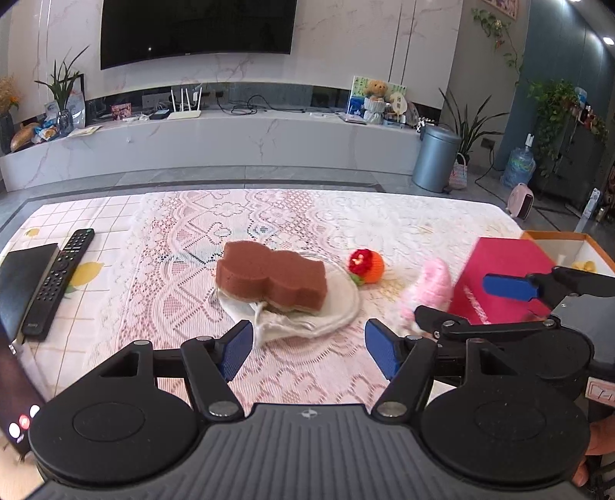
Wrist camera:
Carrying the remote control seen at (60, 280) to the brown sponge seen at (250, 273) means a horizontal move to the right in the frame.
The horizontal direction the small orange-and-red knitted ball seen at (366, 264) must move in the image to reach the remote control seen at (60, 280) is left.
